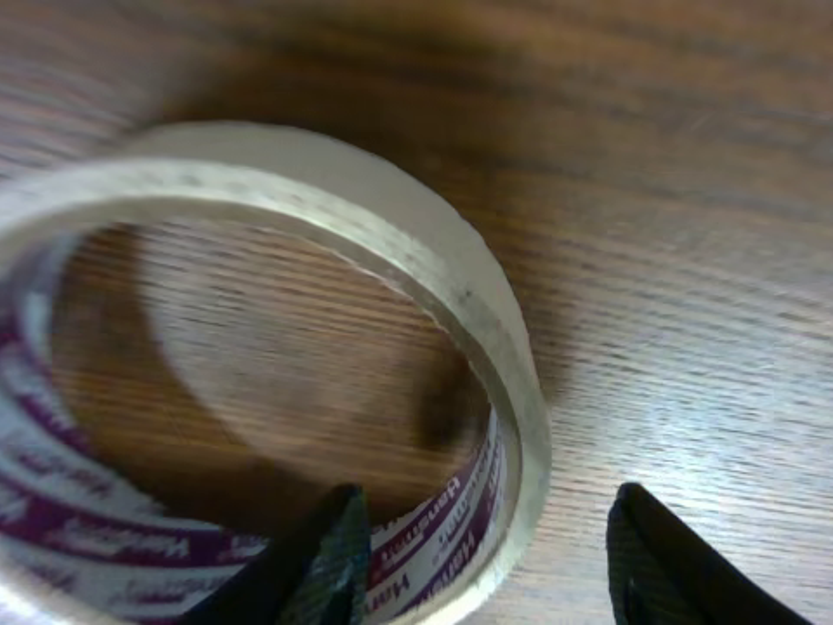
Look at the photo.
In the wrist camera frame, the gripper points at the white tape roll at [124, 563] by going down.
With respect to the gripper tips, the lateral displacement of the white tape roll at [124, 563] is 2.6 inches to the left.
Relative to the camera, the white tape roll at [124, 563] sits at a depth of 3.9 inches.
